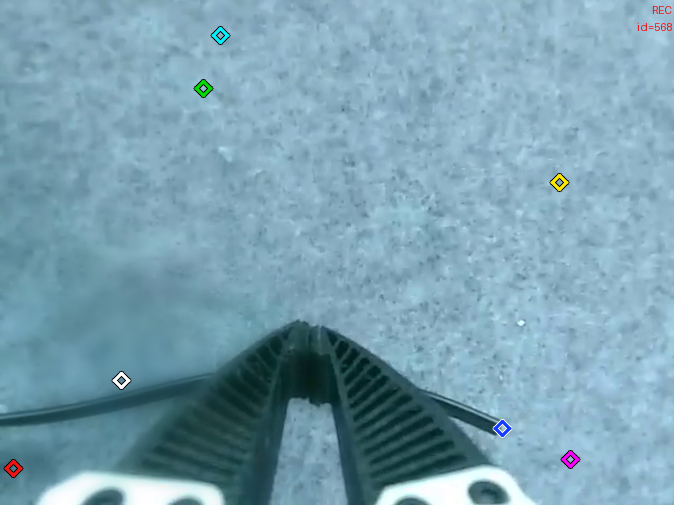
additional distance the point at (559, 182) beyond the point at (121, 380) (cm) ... 2.1
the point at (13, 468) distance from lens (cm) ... 12.5
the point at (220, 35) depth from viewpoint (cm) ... 14.6
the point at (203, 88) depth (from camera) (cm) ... 14.3
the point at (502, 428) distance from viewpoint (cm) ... 14.1
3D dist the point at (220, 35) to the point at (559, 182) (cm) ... 11.5
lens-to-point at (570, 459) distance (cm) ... 14.2
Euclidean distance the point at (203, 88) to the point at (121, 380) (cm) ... 8.7
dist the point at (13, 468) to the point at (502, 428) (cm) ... 13.6
